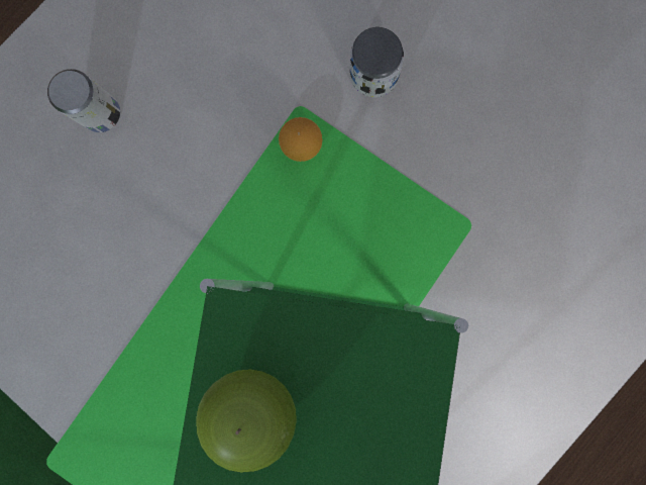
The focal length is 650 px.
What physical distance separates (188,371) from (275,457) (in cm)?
56.4

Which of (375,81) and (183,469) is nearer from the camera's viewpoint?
(183,469)

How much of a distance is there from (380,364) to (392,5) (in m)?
0.716

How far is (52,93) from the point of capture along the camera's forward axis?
0.949m

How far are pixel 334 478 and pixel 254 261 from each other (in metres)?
0.534

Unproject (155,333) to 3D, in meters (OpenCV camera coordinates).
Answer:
(-0.264, 0.145, 1.040)

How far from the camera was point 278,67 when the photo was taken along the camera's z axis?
1.066 m

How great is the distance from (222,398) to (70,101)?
62.5cm

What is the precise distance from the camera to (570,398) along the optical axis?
1015 millimetres

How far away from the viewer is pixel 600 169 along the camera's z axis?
3.405ft

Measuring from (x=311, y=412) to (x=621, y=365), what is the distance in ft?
2.206

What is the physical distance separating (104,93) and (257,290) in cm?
43.1

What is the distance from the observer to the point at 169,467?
3.365 ft

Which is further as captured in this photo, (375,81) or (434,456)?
(375,81)

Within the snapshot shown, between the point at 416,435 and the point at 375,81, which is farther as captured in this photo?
the point at 375,81

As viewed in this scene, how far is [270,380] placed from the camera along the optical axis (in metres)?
0.512

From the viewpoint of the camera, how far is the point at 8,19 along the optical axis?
170.8cm

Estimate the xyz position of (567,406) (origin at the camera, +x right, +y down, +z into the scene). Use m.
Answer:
(0.390, 0.261, 1.014)

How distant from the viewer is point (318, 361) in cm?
55.8

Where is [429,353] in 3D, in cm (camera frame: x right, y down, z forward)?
(9.2, 9.5, 55.5)

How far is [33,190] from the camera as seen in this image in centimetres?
106.5
